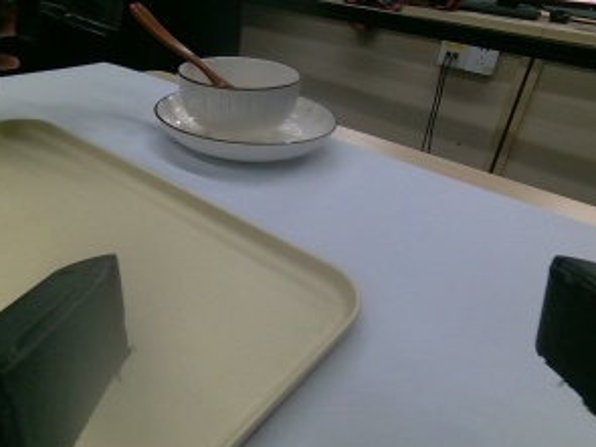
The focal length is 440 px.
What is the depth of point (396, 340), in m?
0.237
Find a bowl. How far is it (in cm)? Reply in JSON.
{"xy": [245, 110], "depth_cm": 37.8}
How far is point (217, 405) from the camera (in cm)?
19.2
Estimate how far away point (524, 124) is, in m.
1.362
